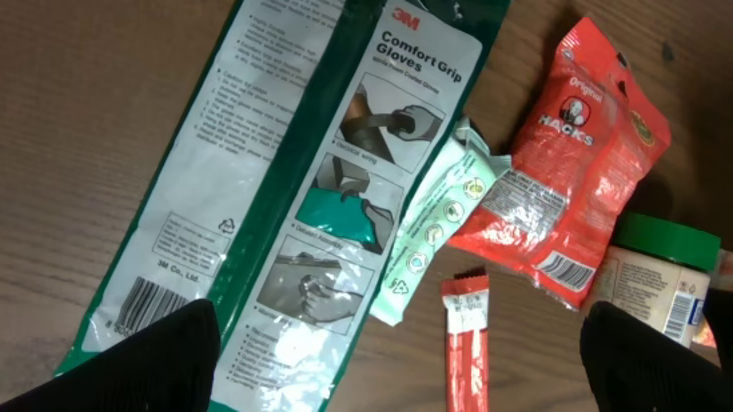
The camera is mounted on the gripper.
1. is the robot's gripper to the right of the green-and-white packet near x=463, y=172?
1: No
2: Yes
1: No
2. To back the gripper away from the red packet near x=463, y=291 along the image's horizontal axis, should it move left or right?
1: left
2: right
1: left
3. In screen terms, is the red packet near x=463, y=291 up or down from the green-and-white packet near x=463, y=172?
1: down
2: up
1: down
